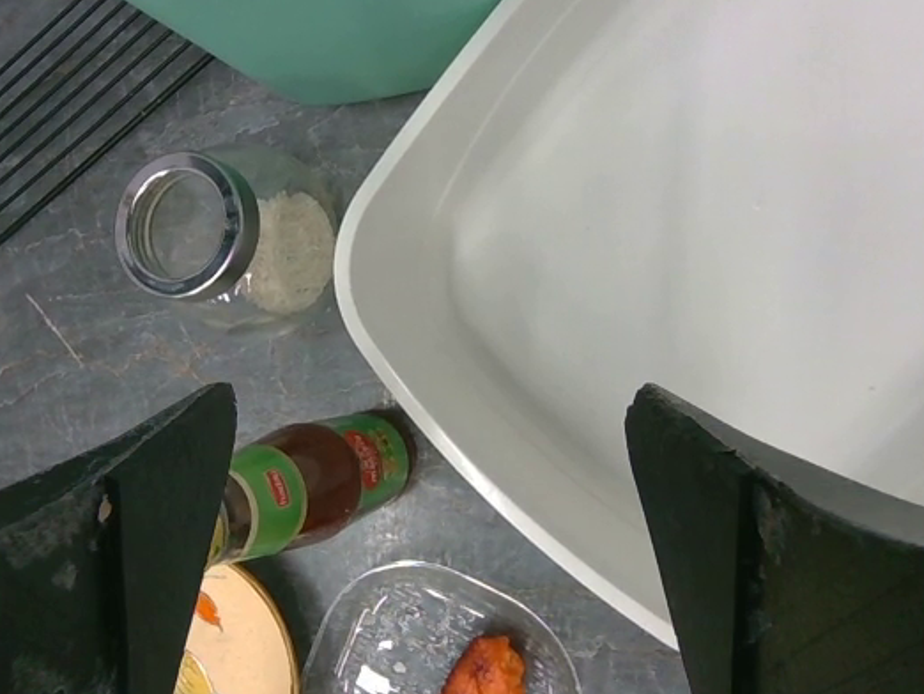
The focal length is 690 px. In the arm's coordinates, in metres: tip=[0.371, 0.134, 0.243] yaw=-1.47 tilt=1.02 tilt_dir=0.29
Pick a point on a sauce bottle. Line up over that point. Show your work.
Sauce bottle: pixel (305, 477)
Where the gripper would land: (550, 398)
Gap right in the image ≈ -0.081 m
Gap up in the image ≈ -0.030 m
Image right, in the arm's axes = (cos(yaw), sin(yaw)) = (cos(-1.47), sin(-1.47)) = (0.101, -0.995)
Image up, in the arm's axes = (-sin(yaw), cos(yaw)) = (0.995, 0.101)
Move = gap right × image right + gap up × image up = -0.081 × (0.101, -0.995) + (-0.030) × (0.995, 0.101) = (-0.038, 0.078) m
Goal = tip + move = (0.371, 0.134) + (-0.038, 0.078) = (0.333, 0.212) m
Distance to move = √((-0.038)² + 0.078²) = 0.087 m
Already lined up (within 0.02 m)? 0.087 ≥ 0.02, so no
